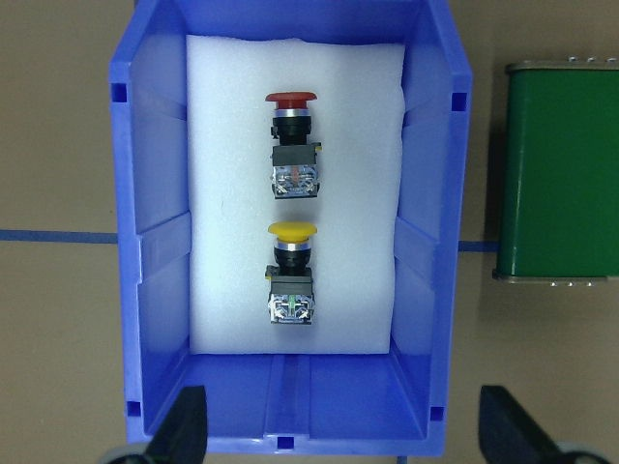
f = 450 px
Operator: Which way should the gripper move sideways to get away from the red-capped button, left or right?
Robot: right
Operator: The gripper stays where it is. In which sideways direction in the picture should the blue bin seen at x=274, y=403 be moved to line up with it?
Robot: right
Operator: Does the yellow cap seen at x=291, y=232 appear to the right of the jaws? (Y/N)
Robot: N
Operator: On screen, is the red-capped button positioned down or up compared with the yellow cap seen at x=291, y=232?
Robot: up
